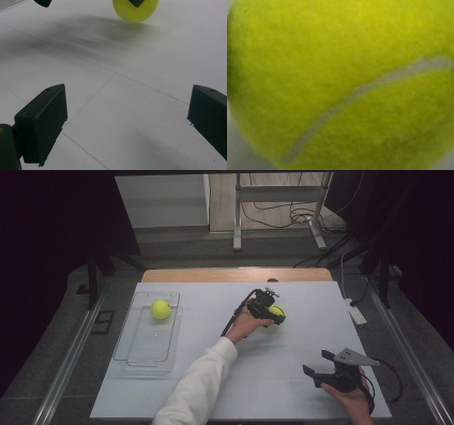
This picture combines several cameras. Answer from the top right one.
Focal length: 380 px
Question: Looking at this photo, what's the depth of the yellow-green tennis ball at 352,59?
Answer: About 6.4 centimetres from the camera.

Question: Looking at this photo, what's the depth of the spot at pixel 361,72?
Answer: About 6.5 centimetres from the camera.

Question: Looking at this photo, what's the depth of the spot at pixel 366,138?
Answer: About 6.9 centimetres from the camera.

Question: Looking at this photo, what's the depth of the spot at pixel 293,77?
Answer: About 6.6 centimetres from the camera.

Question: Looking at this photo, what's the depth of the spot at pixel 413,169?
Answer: About 8.0 centimetres from the camera.

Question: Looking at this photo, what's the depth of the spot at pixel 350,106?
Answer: About 6.6 centimetres from the camera.

